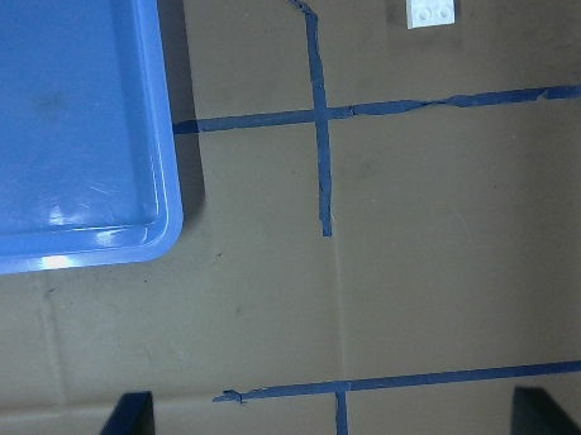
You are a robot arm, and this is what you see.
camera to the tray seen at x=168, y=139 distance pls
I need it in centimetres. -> approximately 44.7 centimetres
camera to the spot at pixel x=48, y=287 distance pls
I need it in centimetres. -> approximately 50.6 centimetres
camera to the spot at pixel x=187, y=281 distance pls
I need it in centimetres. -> approximately 50.4 centimetres
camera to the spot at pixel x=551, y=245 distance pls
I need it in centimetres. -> approximately 49.8 centimetres
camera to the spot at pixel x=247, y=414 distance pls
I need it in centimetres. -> approximately 53.4 centimetres
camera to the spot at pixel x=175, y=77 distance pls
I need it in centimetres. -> approximately 46.3 centimetres
